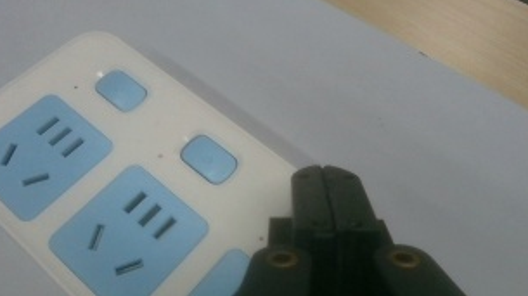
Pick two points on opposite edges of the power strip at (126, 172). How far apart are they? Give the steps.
Physical size ≈ 6.9 cm
Opposite edges: (38, 261), (200, 99)
Size in pixels = √((200 − 38)² + (261 − 99)²) = 229 px
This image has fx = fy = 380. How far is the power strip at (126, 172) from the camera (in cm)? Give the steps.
Depth = focal length × physical size ÷ size in pixels = 380 × 6.9 ÷ 229 = 11.4 cm
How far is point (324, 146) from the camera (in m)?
0.160
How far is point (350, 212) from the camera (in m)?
0.084
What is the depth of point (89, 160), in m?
0.120
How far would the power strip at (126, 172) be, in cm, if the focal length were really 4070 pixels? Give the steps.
Depth = focal length × physical size ÷ size in pixels = 4070 × 6.9 ÷ 229 = 122.6 cm
